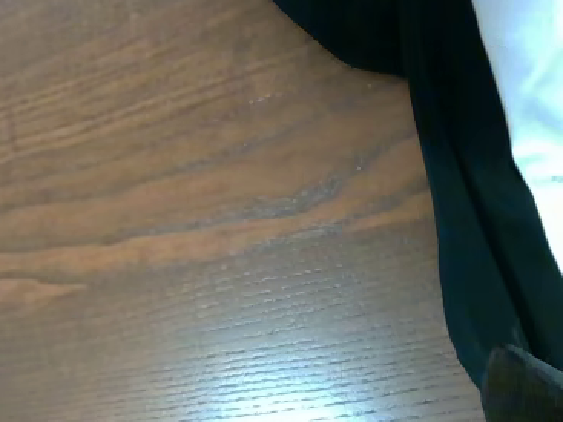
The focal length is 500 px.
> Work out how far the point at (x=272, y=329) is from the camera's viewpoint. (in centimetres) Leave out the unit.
24.1
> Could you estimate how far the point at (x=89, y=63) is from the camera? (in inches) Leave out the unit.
10.2
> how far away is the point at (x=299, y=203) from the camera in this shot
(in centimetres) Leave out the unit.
23.7
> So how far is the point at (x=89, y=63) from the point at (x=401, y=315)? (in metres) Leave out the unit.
0.203
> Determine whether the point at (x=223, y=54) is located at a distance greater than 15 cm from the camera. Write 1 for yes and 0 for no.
1
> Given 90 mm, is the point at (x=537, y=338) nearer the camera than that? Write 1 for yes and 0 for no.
0
